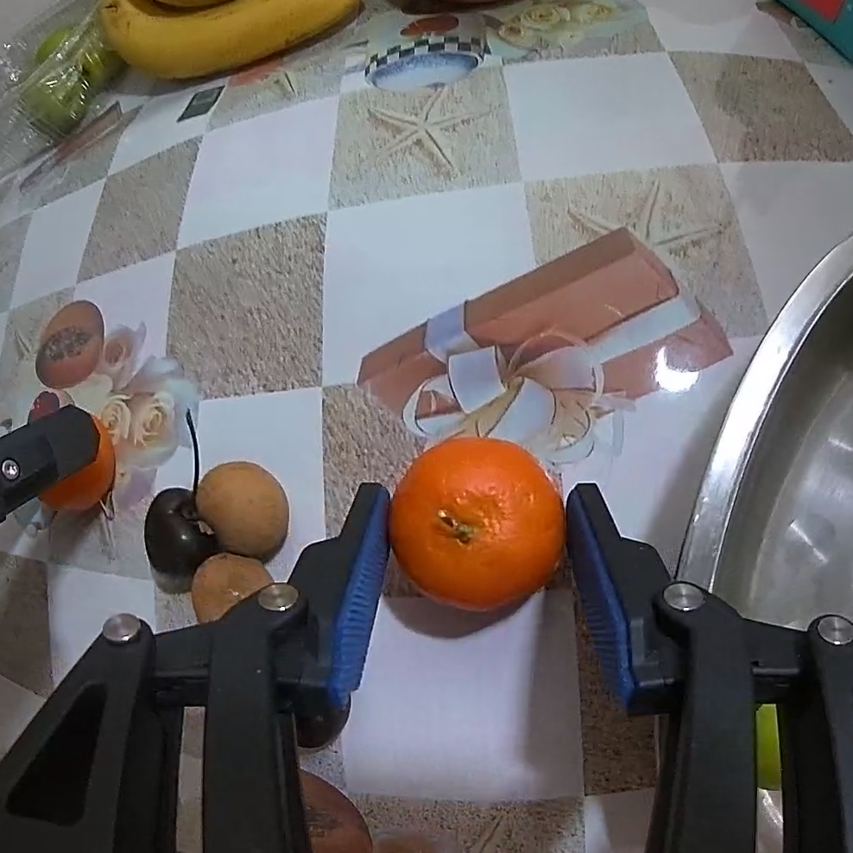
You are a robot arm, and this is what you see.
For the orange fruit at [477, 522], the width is 3.8 centimeters.
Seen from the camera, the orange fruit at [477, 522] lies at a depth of 10.3 centimeters.
